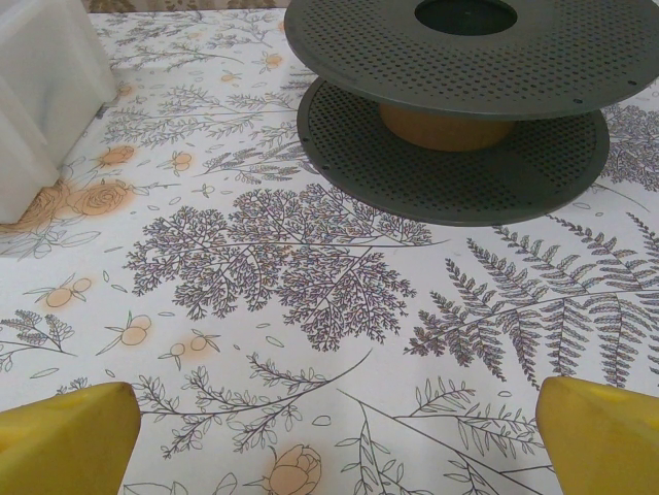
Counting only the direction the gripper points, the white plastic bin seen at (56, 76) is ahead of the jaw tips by 7.8 in.
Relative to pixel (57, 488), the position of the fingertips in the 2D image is higher.
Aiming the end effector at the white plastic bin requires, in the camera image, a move up.
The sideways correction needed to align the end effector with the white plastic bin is 6.7 in left.
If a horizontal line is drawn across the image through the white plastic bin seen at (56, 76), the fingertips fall below it.
